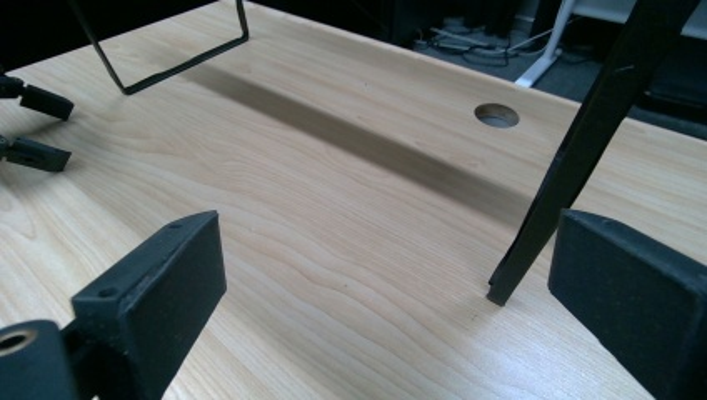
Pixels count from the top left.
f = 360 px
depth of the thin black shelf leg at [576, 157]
15.6cm
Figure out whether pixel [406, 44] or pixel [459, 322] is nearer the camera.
pixel [459, 322]
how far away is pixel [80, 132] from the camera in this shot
38.8cm
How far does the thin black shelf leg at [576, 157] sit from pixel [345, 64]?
39.0cm
